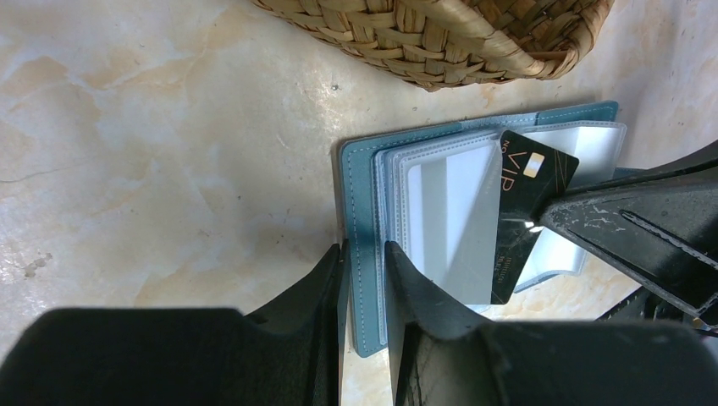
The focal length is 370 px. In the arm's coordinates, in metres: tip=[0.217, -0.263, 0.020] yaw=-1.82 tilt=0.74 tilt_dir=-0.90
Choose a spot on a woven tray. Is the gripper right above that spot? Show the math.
Woven tray: pixel (442, 42)
Where the gripper would land: (361, 247)
Offset right in the image ≈ -0.004 m
Offset up in the image ≈ 0.073 m
Image right, in the arm's axes = (cos(yaw), sin(yaw)) = (cos(-1.82), sin(-1.82)) = (-0.247, -0.969)
Image up, in the arm's axes = (-sin(yaw), cos(yaw)) = (0.969, -0.247)
Move = offset right · image right + offset up · image up = -0.004 · (-0.247, -0.969) + 0.073 · (0.969, -0.247) = (0.072, -0.014) m
Target = tip + move = (0.217, -0.263) + (0.072, -0.014) = (0.289, -0.277) m
Length of the move = √(0.072² + (-0.014)²) = 0.073 m
Lined up (within 0.02 m)? 0.073 ≥ 0.02, so no
